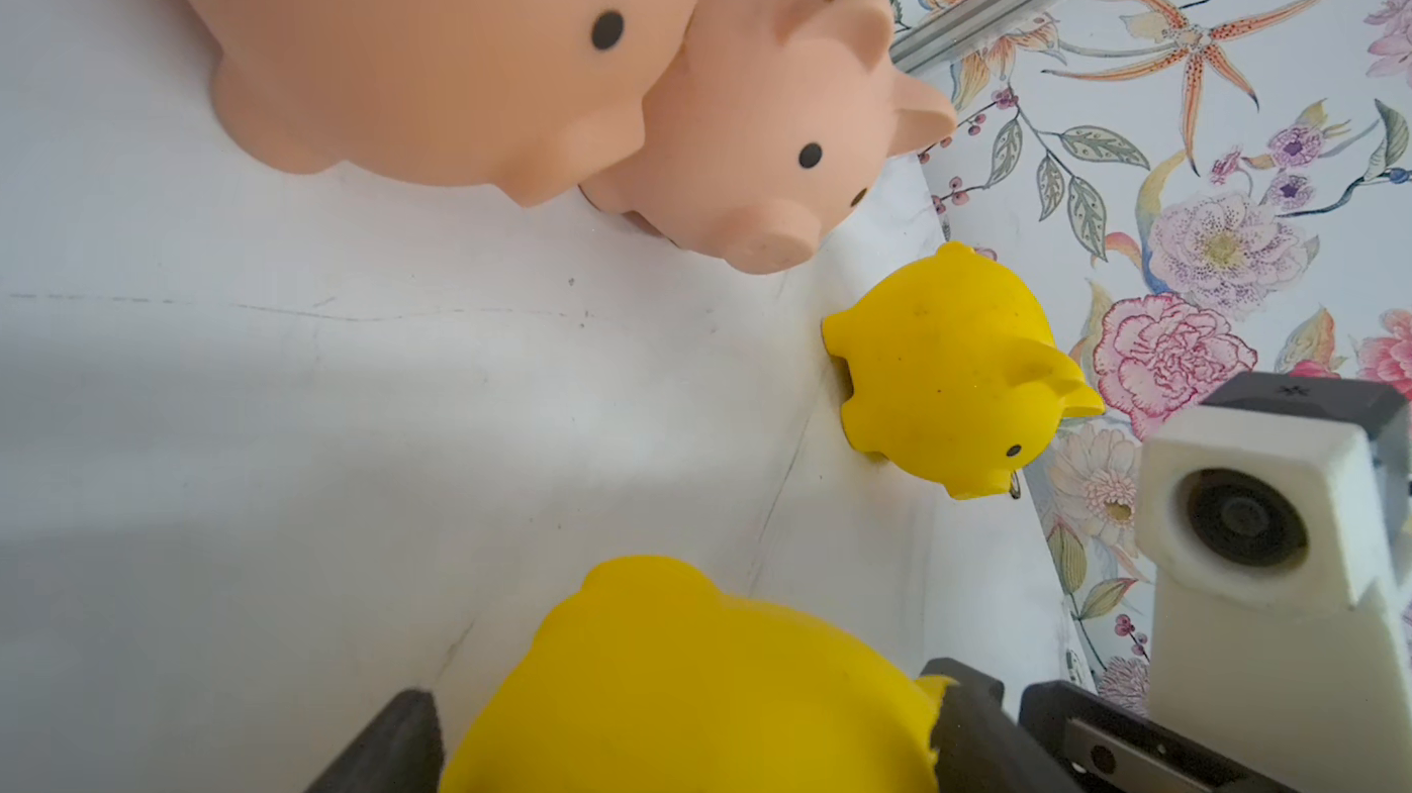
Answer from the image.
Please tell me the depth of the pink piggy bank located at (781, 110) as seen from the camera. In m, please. 0.191 m
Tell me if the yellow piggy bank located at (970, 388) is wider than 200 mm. no
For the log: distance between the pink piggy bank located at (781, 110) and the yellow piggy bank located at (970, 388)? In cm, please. 17.6 cm
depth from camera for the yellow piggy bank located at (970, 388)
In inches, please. 12.2 in
